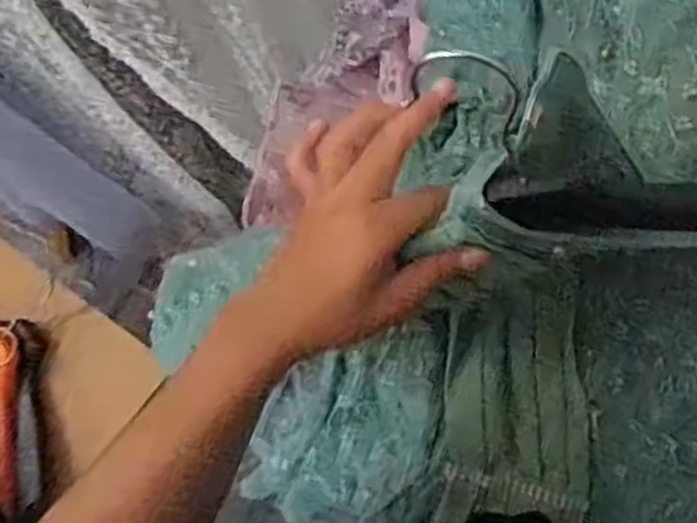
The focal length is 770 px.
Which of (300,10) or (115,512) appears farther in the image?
(300,10)

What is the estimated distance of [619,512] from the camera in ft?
1.719

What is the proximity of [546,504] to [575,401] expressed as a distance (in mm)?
71

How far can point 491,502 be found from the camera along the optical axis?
0.561 metres

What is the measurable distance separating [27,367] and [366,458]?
0.663m

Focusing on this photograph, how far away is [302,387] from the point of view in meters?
0.646

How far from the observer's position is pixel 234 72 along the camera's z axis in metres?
0.809

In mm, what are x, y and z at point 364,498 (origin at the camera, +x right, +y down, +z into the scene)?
(18, 170, 612)

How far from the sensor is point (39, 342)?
114.5cm

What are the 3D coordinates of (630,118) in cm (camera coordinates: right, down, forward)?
(19.2, -9.6, 49.2)

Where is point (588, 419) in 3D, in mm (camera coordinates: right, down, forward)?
(168, 109, 536)

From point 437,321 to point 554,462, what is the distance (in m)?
0.126

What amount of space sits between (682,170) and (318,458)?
1.155 ft

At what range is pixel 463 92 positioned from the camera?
2.002 ft

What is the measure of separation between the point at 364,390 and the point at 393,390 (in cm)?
2.6

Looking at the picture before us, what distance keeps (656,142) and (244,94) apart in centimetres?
49.5

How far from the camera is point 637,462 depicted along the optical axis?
516mm

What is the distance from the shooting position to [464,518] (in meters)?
0.566

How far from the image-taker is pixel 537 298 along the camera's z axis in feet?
1.786
